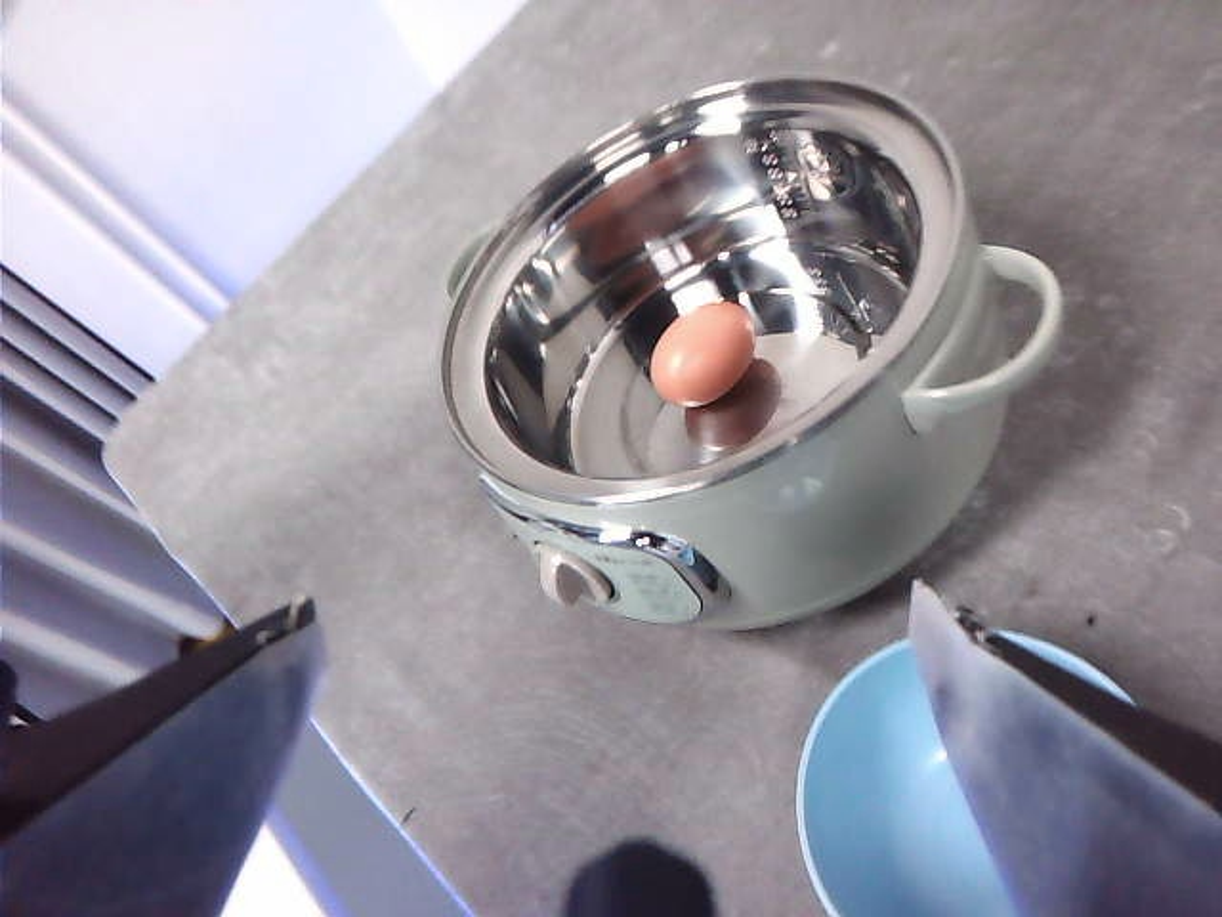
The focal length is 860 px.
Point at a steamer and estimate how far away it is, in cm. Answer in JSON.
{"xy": [764, 518], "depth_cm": 30.9}
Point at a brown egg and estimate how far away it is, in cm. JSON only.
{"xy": [705, 352], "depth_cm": 40.4}
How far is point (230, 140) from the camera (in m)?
1.339
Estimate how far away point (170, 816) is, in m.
0.091
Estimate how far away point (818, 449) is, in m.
0.294
